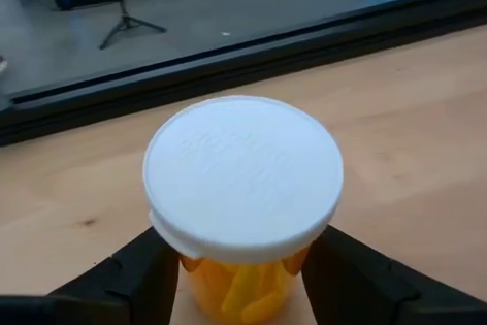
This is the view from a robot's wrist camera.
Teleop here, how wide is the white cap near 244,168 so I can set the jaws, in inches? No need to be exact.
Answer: Approximately 2 in.
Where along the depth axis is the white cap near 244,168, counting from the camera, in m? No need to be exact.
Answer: I'd estimate 0.09 m.
